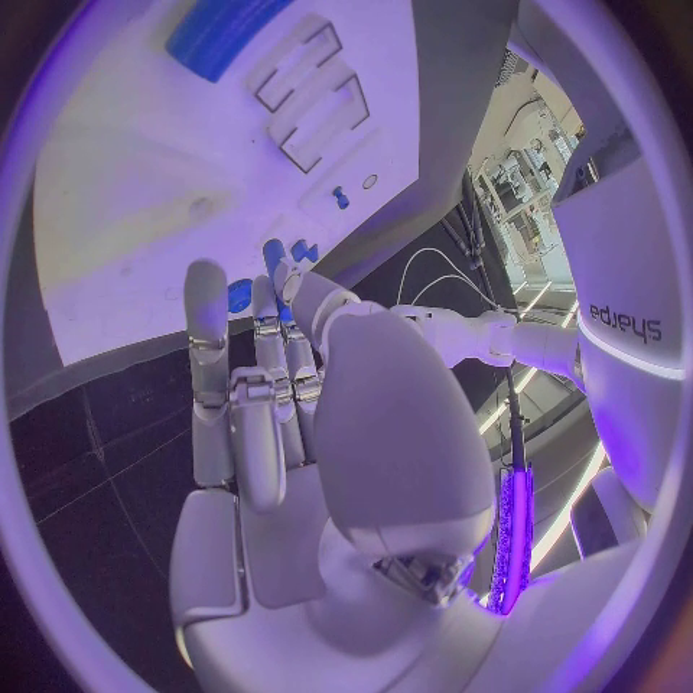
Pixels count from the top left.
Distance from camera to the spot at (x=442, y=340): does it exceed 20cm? Yes
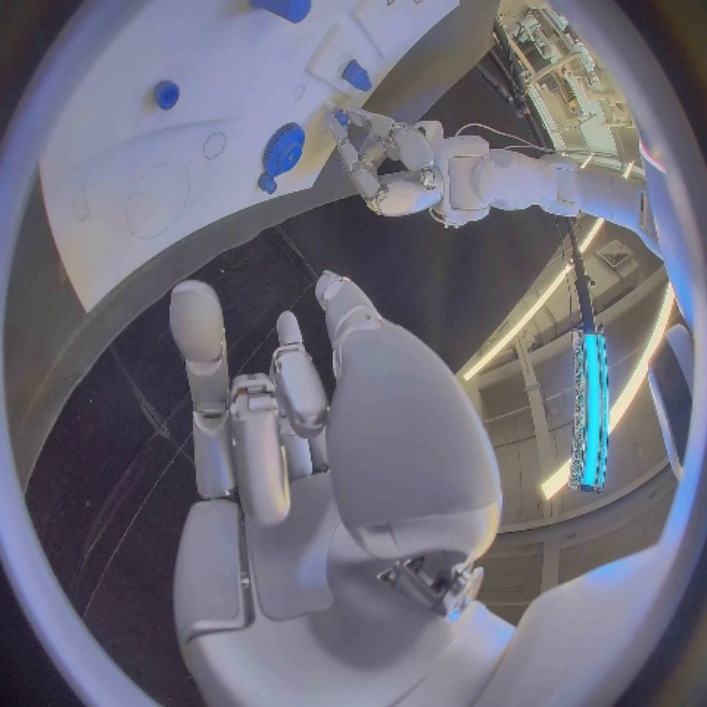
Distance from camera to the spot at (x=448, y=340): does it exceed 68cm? Yes
